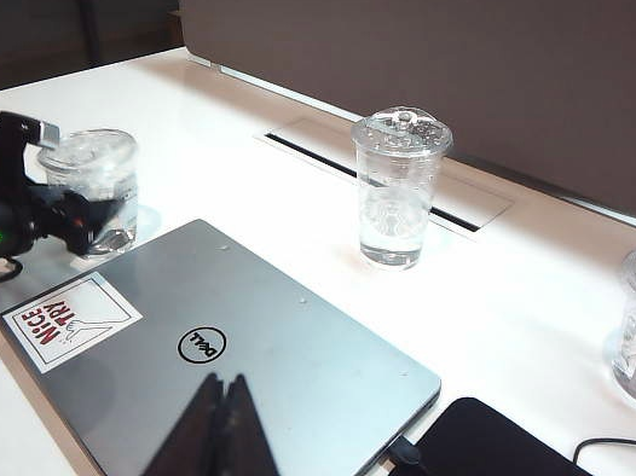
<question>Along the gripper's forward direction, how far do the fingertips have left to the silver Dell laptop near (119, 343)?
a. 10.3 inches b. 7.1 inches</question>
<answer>a.</answer>
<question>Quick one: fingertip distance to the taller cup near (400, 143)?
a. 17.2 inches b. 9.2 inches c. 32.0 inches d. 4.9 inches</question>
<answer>a.</answer>
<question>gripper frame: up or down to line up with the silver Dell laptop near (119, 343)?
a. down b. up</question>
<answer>a.</answer>
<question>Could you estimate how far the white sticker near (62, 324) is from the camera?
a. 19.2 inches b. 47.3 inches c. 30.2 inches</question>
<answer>a.</answer>
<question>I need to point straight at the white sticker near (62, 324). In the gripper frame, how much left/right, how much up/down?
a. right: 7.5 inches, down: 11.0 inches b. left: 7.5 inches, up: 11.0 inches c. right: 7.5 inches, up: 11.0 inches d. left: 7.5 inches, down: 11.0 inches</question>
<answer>d.</answer>
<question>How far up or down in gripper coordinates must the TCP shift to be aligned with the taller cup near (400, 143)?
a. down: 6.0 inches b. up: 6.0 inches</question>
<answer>a.</answer>
